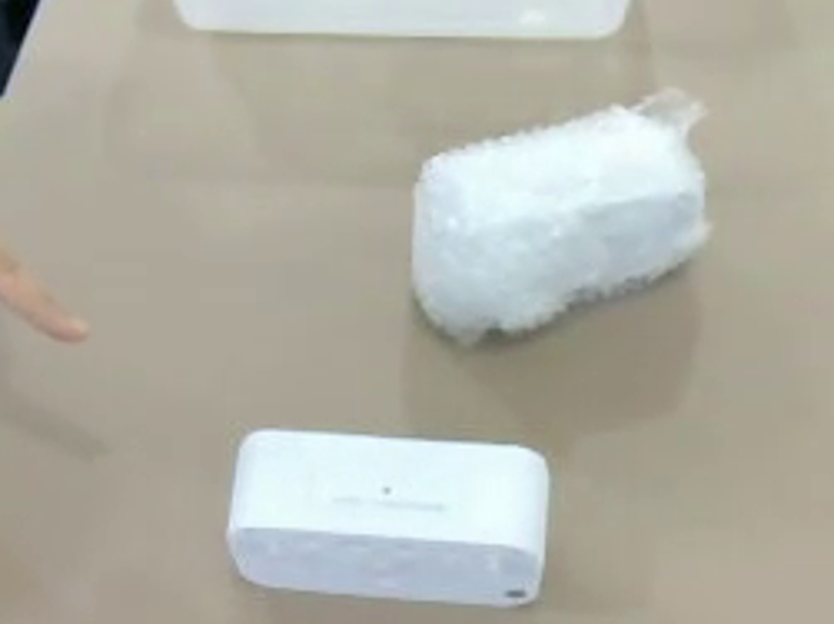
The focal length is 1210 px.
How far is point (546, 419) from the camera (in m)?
0.600
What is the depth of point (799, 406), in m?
0.598
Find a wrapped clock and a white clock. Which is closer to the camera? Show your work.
Wrapped clock: pixel (559, 224), depth ≈ 57.2 cm
White clock: pixel (390, 516), depth ≈ 49.5 cm
Depths: 49.5 < 57.2
Answer: white clock
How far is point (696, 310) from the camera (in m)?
0.632
